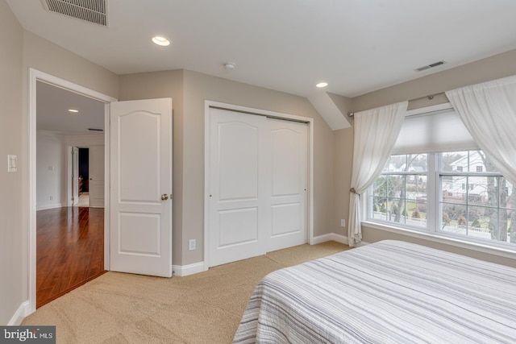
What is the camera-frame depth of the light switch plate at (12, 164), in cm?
175.4
